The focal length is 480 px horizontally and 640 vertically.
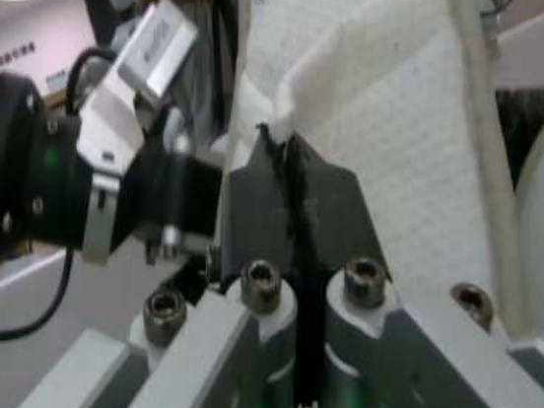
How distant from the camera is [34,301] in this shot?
1.701 feet

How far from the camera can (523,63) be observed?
0.598 meters

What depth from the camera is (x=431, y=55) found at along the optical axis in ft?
0.538

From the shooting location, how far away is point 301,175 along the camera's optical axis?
0.128 meters

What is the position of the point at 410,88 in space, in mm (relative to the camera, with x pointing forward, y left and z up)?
(165, -47, 30)

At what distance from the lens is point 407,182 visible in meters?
0.162

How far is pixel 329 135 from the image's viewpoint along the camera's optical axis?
6.63 inches

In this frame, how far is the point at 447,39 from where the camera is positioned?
0.534 feet

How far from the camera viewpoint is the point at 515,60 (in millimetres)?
595

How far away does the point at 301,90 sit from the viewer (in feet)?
0.540
